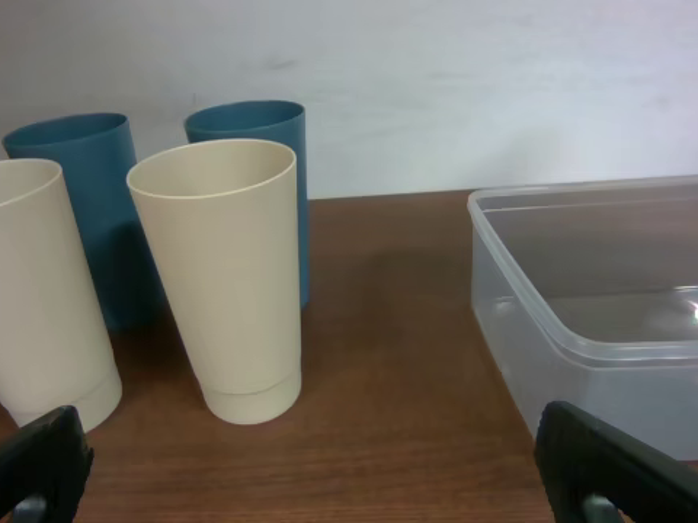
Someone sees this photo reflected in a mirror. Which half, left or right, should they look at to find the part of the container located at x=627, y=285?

Left.

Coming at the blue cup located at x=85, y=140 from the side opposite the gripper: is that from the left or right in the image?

Left.

